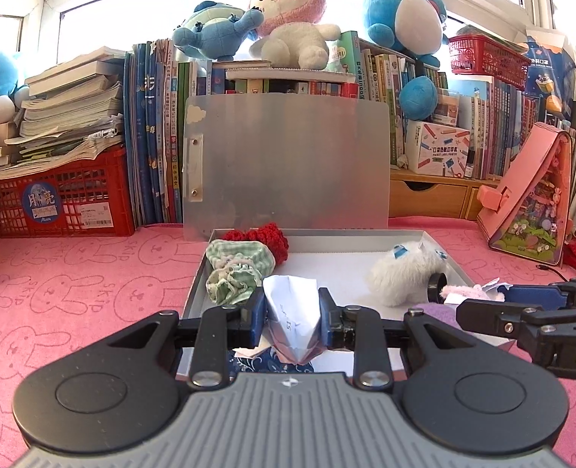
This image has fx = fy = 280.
* **z offset pixel <293, 118> from pixel <148, 346>:** 12.6 in
* **pixel <180, 41> to pixel <442, 428> depth separation:** 12.0 in
* **pixel <432, 143> distance from viewpoint:** 17.3 in
* **pixel <432, 143> distance from pixel <456, 237>:** 6.9 in
* **estimated 3D distance, pixel <180, 41> to pixel <293, 118>:** 8.9 in
